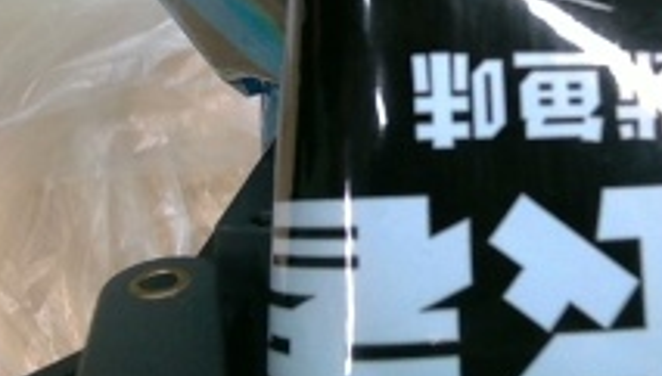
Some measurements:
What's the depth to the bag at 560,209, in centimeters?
6.0
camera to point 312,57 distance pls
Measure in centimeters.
6.5
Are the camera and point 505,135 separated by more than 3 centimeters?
yes
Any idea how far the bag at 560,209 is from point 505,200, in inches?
0.2
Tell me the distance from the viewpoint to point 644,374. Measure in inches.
2.4
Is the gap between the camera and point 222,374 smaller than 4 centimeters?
no
